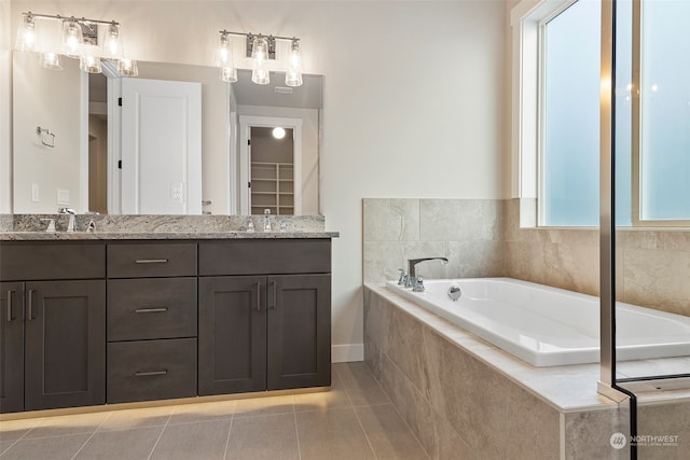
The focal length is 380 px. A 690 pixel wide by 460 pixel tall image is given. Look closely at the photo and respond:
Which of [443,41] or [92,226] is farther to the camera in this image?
[443,41]

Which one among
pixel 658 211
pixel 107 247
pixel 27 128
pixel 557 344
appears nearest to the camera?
pixel 557 344

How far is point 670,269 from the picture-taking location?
1.49m

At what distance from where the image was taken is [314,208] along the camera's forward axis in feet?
8.20

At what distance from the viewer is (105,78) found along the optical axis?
2229 mm

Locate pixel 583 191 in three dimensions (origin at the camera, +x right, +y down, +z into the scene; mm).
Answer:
(1414, -230, 2242)

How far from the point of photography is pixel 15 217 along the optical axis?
2078 millimetres

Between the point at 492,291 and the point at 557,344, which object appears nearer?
the point at 557,344

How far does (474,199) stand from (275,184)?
1.41 metres

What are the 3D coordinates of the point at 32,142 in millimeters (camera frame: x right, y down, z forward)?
(-1759, -492, 2135)

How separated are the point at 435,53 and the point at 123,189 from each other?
2214 mm

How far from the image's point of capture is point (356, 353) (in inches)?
100.0

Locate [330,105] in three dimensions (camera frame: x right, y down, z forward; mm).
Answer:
(-96, -824, 2494)

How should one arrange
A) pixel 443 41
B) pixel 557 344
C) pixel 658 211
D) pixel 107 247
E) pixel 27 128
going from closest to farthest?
1. pixel 557 344
2. pixel 658 211
3. pixel 107 247
4. pixel 27 128
5. pixel 443 41

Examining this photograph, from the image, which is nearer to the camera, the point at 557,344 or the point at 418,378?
the point at 557,344

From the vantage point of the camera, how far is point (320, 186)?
2.49m

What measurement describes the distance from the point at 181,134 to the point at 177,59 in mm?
456

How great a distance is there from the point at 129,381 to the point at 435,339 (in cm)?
146

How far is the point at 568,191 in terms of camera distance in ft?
7.77

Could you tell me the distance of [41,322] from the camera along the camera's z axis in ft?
5.69

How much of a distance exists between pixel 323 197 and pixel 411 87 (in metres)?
0.98

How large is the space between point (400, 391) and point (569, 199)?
1584mm

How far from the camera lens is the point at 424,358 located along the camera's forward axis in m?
1.52
